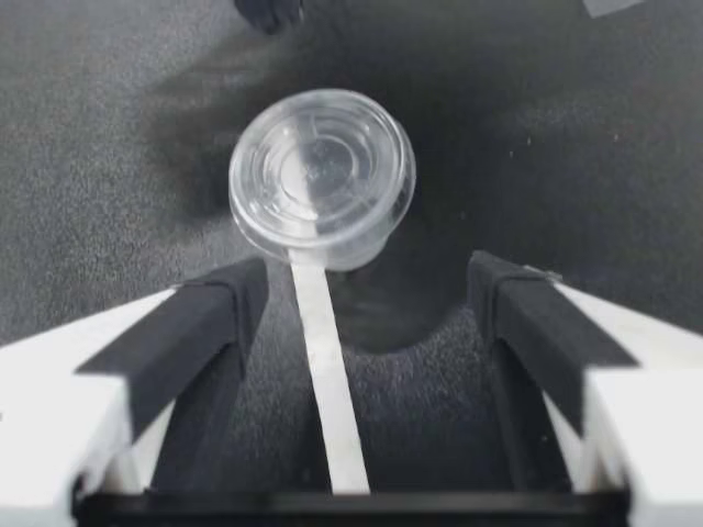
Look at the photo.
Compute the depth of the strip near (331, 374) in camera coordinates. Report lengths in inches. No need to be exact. 7 in
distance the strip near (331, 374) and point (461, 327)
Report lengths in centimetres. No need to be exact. 3 cm
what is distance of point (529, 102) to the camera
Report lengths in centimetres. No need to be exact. 20 cm
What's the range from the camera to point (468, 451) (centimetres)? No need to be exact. 16 cm
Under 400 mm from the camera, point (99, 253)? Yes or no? Yes
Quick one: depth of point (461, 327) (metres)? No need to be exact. 0.18 m
